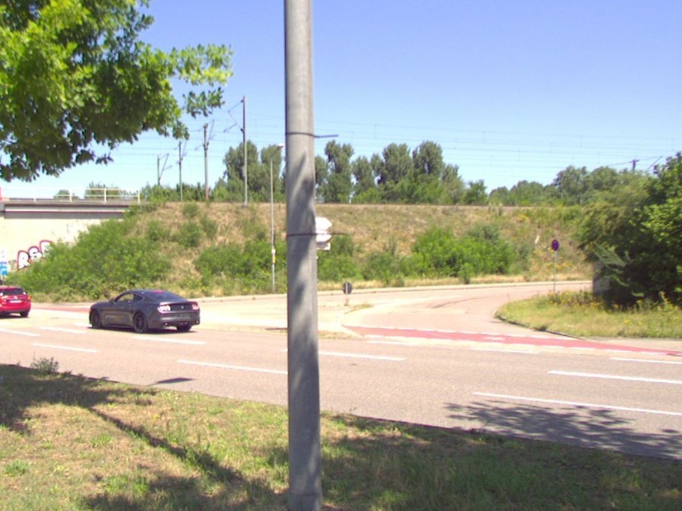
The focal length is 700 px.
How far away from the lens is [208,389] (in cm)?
997

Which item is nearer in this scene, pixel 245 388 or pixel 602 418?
pixel 602 418

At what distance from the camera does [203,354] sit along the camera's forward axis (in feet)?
51.1

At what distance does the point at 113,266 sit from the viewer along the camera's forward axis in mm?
41662

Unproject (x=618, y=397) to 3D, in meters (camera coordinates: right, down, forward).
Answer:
(3.66, 1.87, 10.17)

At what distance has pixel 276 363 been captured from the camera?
44.9 ft

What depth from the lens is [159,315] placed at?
796 inches

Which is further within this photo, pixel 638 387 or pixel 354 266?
pixel 354 266

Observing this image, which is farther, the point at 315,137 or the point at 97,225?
the point at 97,225

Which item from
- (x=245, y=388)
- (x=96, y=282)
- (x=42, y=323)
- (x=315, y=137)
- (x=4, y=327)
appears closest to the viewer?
(x=315, y=137)

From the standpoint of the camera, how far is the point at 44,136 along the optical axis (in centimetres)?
692

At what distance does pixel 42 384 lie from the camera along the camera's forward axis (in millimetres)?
8964

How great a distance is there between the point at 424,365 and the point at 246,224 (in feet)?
127

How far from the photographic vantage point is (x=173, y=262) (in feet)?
145

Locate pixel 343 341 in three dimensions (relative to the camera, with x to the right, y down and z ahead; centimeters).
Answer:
(2, 235, 1973)

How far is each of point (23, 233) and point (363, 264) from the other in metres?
25.0

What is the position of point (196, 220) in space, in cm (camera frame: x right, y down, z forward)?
(-1065, -256, 5015)

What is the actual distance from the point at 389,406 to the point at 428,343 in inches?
410

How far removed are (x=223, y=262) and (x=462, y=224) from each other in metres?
24.8

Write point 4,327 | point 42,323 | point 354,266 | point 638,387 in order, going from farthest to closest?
point 354,266 > point 42,323 > point 4,327 > point 638,387

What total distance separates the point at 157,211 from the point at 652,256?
34502 mm

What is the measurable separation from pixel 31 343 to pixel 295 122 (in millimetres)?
16645

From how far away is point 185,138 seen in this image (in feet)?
24.1
